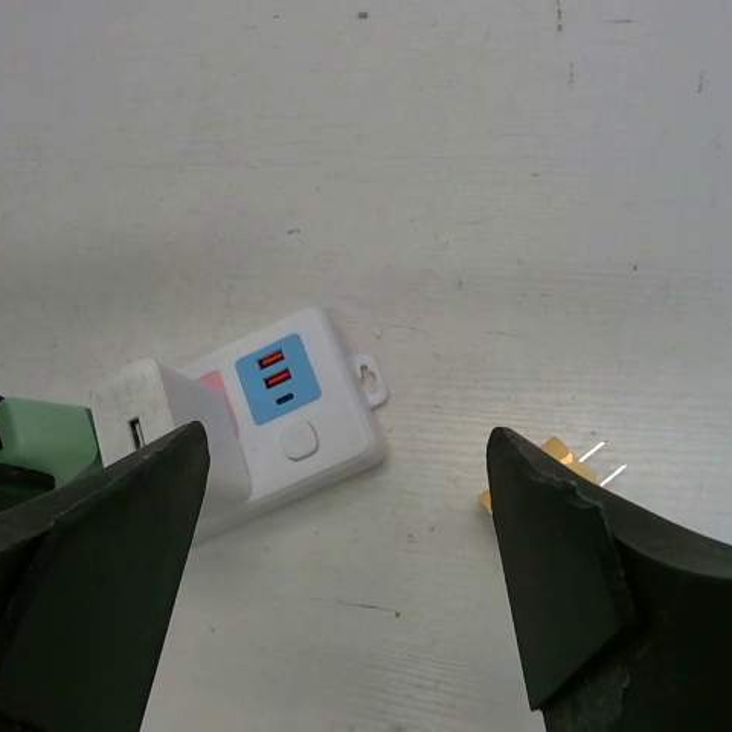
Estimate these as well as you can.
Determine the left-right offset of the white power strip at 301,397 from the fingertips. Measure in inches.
1.0 left
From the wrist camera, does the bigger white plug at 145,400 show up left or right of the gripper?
left
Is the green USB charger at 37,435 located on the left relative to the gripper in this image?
yep
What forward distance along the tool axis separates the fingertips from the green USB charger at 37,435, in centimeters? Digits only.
3.9
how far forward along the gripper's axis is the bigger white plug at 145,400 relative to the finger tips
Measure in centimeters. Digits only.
5.2
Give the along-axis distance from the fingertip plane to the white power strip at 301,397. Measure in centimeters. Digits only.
8.0
